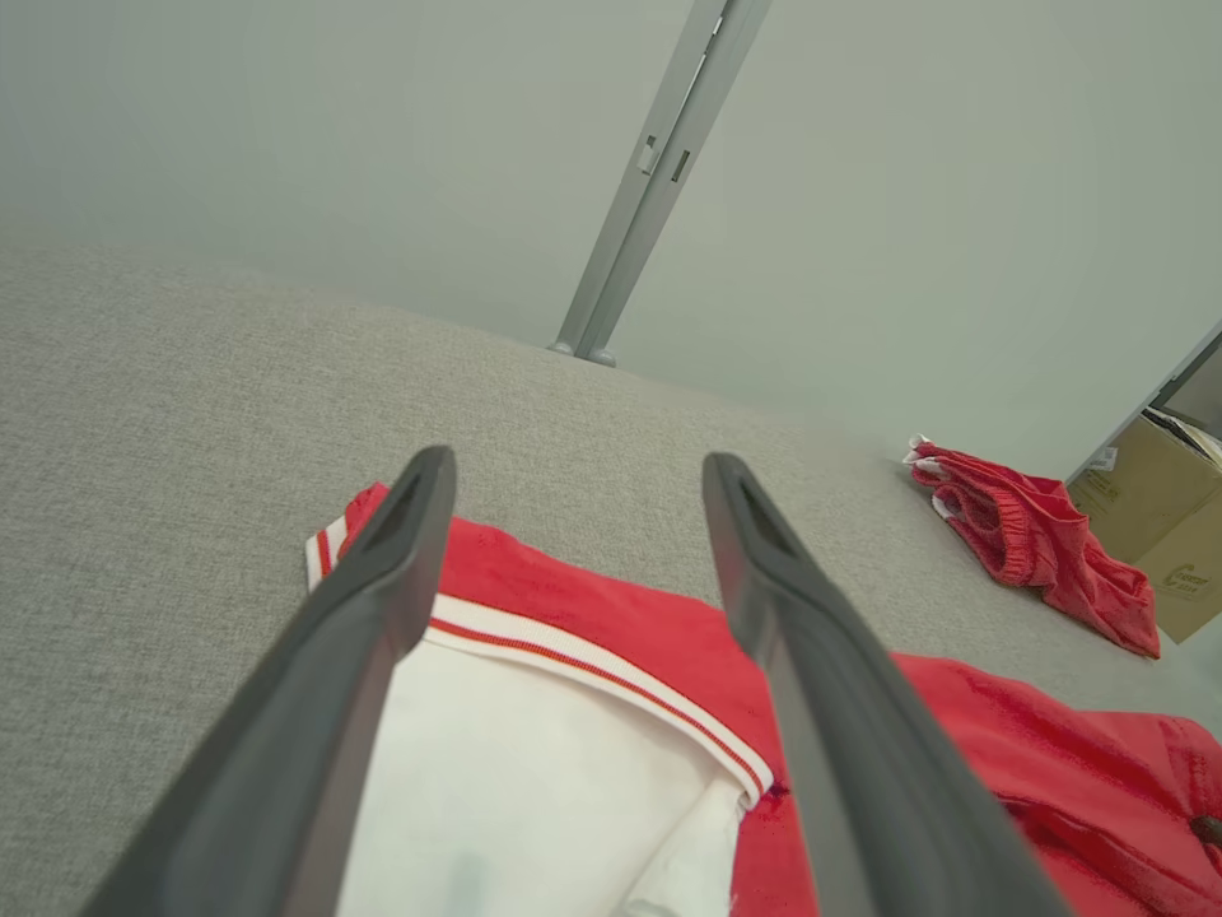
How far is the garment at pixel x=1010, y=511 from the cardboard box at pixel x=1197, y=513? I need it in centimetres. 73.8 centimetres
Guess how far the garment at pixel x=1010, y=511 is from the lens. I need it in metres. 0.373 metres
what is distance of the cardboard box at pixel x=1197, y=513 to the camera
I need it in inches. 31.9 inches
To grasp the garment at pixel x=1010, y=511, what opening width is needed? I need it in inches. 2.5 inches
